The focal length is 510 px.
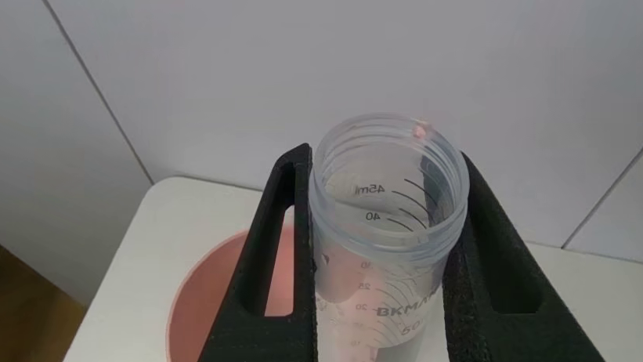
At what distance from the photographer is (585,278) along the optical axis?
42.8 centimetres

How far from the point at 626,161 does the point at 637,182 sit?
0.090 feet

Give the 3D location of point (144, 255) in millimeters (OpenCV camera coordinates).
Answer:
(-162, 68, 465)

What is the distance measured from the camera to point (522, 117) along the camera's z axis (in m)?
0.321

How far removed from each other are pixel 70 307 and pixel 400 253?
1292 millimetres

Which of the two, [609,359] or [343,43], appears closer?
[343,43]

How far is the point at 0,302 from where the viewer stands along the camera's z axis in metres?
1.214

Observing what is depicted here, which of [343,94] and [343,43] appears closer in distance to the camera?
[343,43]

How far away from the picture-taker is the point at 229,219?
1.558ft

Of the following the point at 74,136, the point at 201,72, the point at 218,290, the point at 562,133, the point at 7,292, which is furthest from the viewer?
the point at 7,292

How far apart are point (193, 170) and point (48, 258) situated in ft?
1.762

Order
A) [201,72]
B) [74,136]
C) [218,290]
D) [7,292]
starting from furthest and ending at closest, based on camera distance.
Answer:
[7,292] → [74,136] → [218,290] → [201,72]

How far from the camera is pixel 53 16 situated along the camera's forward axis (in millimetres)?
342

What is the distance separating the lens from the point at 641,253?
421 millimetres

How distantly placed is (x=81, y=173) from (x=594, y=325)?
20.28 inches

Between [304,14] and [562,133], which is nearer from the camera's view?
[304,14]

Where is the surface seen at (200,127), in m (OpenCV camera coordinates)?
(-0.099, -0.044, 0.415)

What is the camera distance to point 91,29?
0.343 meters

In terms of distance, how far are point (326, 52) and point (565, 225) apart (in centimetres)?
25.1

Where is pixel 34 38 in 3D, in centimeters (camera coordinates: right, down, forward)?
(-20.7, -10.3, 36.4)

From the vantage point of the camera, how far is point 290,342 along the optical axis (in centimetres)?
7.5

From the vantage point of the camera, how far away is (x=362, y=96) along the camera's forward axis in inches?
13.33

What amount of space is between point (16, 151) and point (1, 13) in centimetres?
22.8
